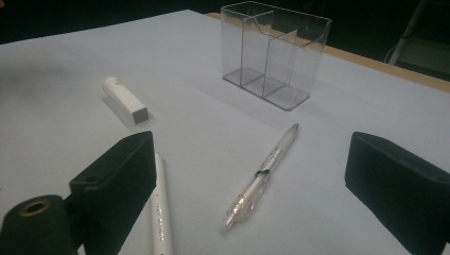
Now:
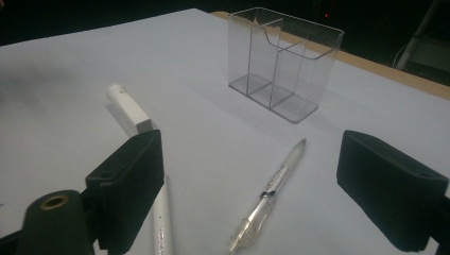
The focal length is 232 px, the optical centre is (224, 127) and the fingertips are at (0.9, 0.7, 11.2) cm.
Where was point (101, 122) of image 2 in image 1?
[97, 114]
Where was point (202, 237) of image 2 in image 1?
[198, 213]
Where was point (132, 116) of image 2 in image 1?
[128, 105]
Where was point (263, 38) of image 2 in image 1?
[255, 28]
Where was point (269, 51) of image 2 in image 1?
[260, 41]
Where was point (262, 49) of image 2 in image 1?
[254, 39]
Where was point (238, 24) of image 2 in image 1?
[229, 17]
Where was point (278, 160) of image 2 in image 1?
[272, 143]
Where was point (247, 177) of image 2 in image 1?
[242, 159]
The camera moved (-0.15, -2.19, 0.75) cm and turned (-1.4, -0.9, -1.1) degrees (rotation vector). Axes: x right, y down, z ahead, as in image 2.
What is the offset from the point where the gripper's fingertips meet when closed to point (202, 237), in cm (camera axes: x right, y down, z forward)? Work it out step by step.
In image 1: (198, 213)
Lens distortion: small
Without the rotation = (198, 213) rotated by (1.4, 0.9, 1.1) degrees = (200, 206)
Shift in y = 206 − 237 = -31 px
Pixels from centre = 206 − 127 = 79 px
Depth = (focal length × move down − pixels from centre × move ahead) / shift = (232 × (-2.19) − 79 × 0.75) / (-31) = (-508.08 − 59.25) / (-31) = -567.33 / (-31) = 18.3 cm
Right of the camera = (x − centre x) × depth / focal length = (202 − 224) × 18.3 / 232 = -1.7 cm
Down from the camera = (y − centre y) × depth / focal length = (237 − 127) × 18.3 / 232 = 8.7 cm
Offset = (right, down, depth) − fingertips = (-1.7, 8.7, 18.3) − (0.9, 0.7, 11.2) = (-2.6, 8.0, 7.1) cm
Would the fingertips close on that exact spot? no
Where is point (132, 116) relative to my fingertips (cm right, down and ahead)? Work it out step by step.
In image 1: (128, 105)
Lens distortion: small
Without the rotation = (128, 105) rotated by (1.4, 0.9, 1.1) degrees = (132, 98)
Shift in y = 98 − 116 = -18 px
Pixels from centre = 98 − 127 = -29 px
Depth = (focal length × move down − pixels from centre × move ahead) / shift = (232 × (-2.19) − (-29) × 0.75) / (-18) = (-508.08 − (-21.75)) / (-18) = -486.33 / (-18) = 27.0 cm
Right of the camera ≈ -10.9 cm
Down from the camera ≈ -1.3 cm
Offset = (right, down, depth) − fingertips = (-10.9, -1.3, 27.0) − (0.9, 0.7, 11.2) = (-11.8, -2.0, 15.8) cm
Would the fingertips close on that exact spot? no
